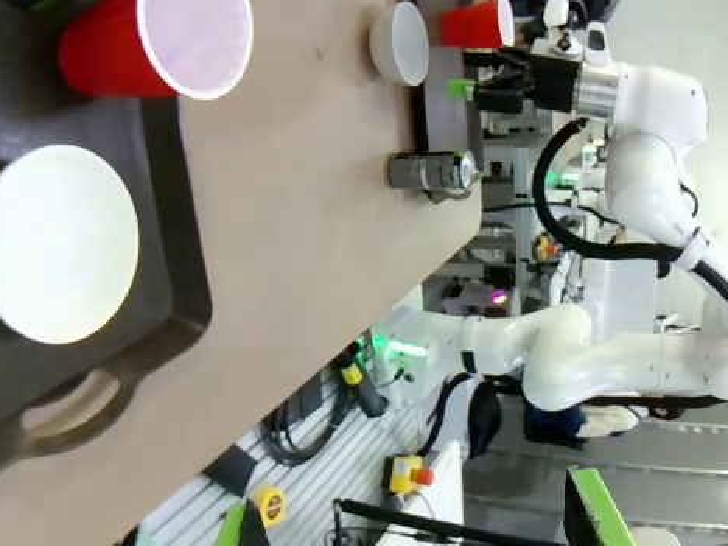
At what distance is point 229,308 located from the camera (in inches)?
22.66

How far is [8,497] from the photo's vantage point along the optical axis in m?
0.335

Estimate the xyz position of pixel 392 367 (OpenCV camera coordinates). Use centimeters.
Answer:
(6.3, 21.0, 123.5)

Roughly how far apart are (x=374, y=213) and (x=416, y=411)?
0.763 metres

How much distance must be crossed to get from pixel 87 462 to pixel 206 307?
0.170 meters

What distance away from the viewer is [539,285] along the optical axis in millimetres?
2881

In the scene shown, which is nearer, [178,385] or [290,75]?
[178,385]

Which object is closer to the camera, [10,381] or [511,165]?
[10,381]

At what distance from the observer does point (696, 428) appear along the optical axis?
4.227 meters

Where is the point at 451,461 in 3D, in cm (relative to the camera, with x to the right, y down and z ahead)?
(24.9, 53.5, 153.2)

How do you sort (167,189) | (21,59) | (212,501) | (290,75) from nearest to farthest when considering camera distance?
(21,59) < (167,189) < (290,75) < (212,501)

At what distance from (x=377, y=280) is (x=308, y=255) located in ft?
0.711

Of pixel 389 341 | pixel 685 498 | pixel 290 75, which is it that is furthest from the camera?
pixel 685 498

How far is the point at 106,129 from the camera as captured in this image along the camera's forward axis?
0.397 m

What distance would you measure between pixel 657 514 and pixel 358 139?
4.146 m

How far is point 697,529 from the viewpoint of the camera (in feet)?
11.299

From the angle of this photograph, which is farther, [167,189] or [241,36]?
[167,189]

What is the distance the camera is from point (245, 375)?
0.611 m

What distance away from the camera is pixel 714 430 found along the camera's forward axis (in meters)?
4.173

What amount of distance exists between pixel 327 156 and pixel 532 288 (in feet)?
7.843

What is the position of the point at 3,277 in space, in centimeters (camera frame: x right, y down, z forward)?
(-20.2, 0.2, 27.3)

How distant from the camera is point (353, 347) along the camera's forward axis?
1.070m

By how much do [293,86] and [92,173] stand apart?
1.192 feet
